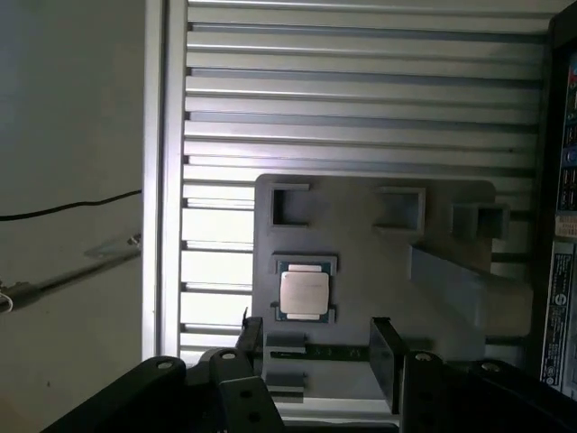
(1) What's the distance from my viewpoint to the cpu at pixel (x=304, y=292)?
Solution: 0.312 metres
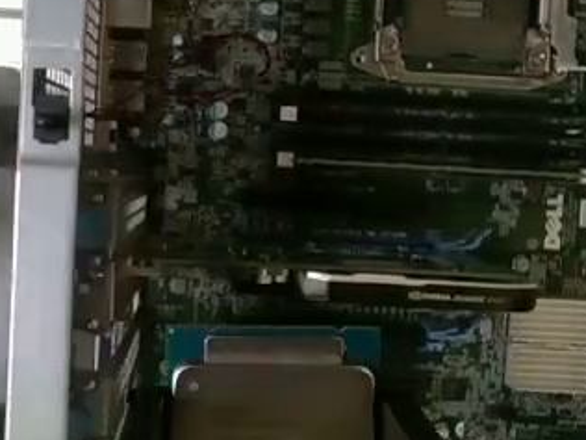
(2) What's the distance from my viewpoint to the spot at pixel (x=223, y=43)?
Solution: 0.338 metres
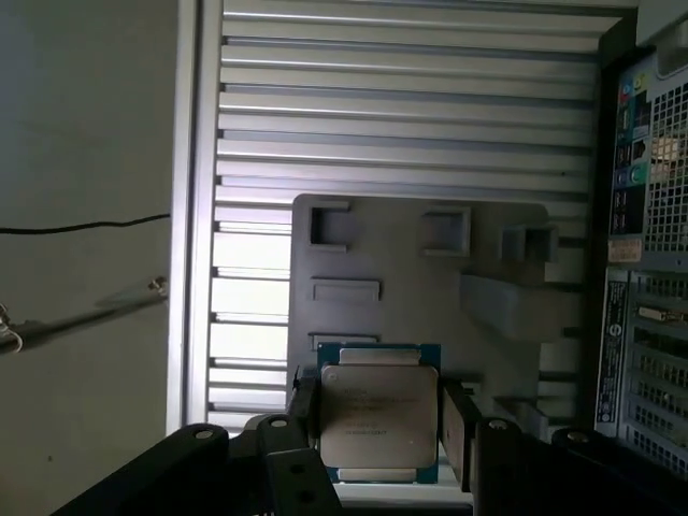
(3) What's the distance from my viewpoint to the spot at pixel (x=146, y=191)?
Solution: 1.206 metres
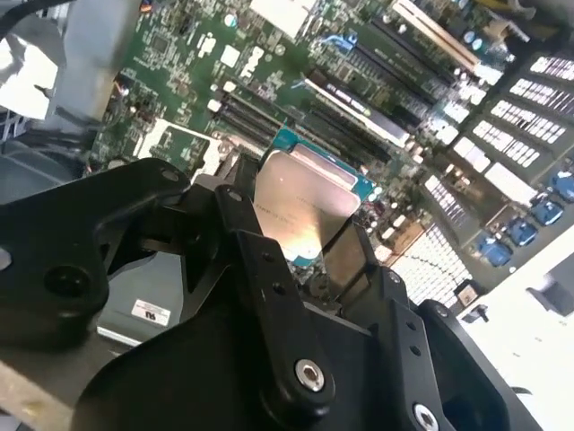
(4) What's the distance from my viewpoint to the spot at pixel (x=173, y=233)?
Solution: 0.102 metres
